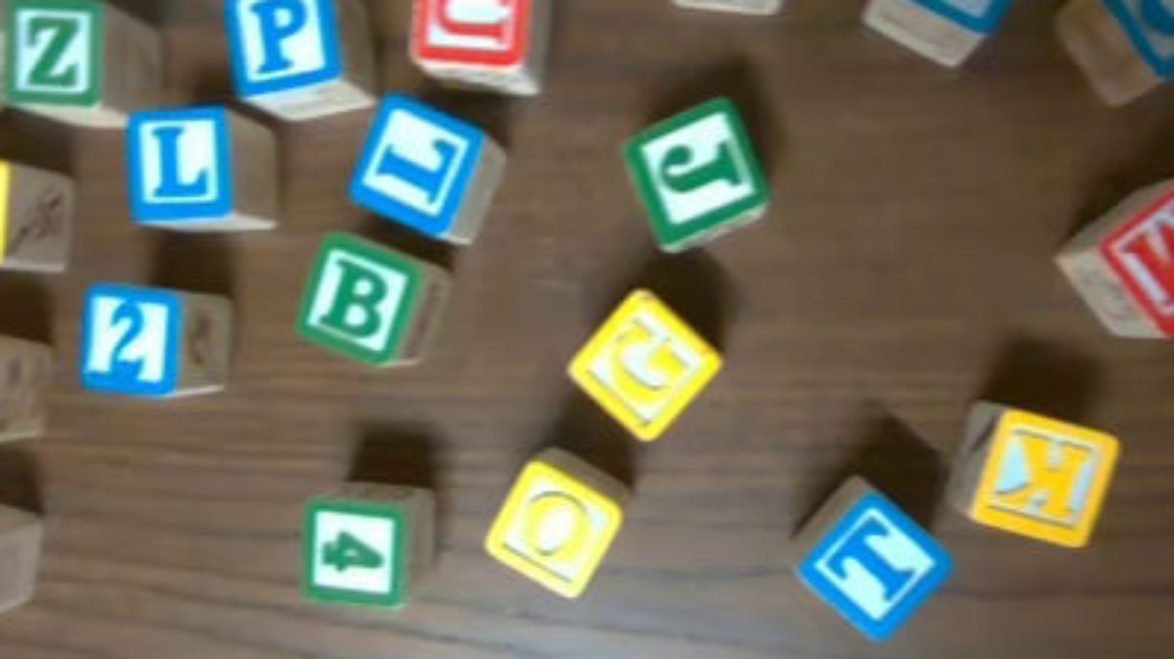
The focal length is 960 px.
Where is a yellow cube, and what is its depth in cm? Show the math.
Location: (642, 369)
Edges: (601, 326), (688, 405)
Apparent size = sqrt((688 - 601)**2 + (405 - 326)**2) = 118 px
True size ~ 3.1 cm
Depth = focal length * true size / apparent size = 960 * 3.1 / 118 = 25.2 cm
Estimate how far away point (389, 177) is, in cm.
25.8
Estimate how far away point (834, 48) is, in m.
0.27
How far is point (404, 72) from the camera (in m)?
0.28
